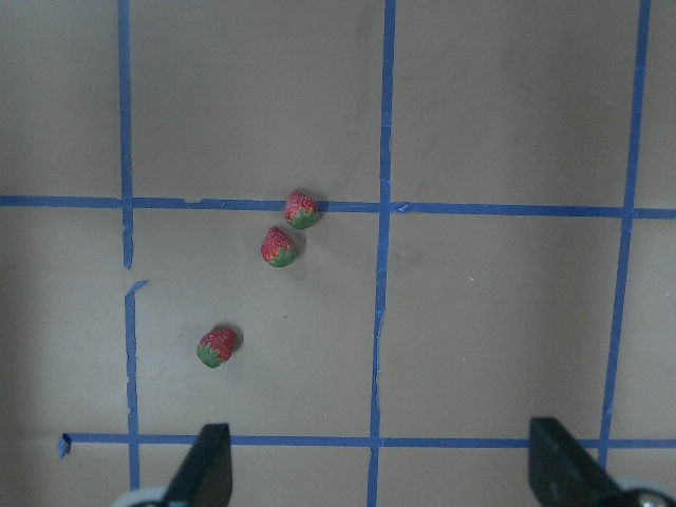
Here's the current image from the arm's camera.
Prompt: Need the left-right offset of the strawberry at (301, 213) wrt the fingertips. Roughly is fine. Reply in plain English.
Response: In the left-right direction, the strawberry at (301, 213) is displaced from the claw by 5 cm left.

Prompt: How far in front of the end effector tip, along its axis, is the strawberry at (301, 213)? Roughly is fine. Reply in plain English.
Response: Along where the gripper points, the separation between its tips and the strawberry at (301, 213) is 28 cm.

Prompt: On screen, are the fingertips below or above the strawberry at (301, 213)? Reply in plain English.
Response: In the photo, the fingertips are below the strawberry at (301, 213).

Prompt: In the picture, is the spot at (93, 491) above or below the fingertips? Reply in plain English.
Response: In the picture, the spot at (93, 491) is below the fingertips.

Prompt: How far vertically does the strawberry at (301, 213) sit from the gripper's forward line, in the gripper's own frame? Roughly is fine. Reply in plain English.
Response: The TCP, moving up or down in the tool frame to center on the strawberry at (301, 213), needs to go 7 cm up.

